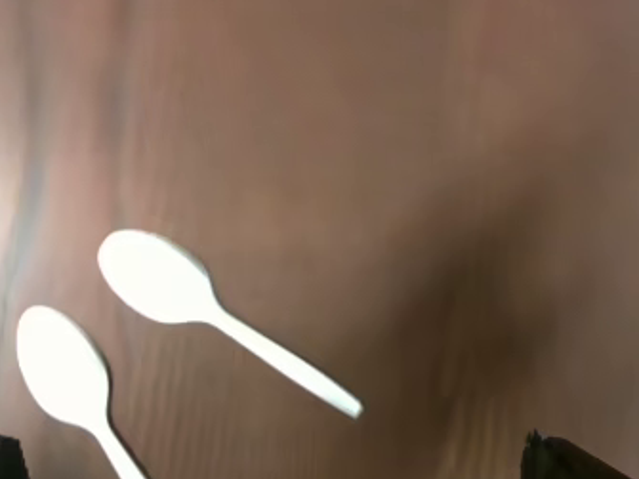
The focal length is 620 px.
Question: is the spoon near (155,273) on the right of the claw? Reply YES or NO.
Answer: NO.

Question: Is the white handle near (287,363) within 4 inches of the gripper's fingertips by straight-line distance? Reply YES or NO.
Answer: NO.

Question: which way does the white handle near (287,363) move in the image to get to the spoon near (155,273), up or down?
Answer: Up.

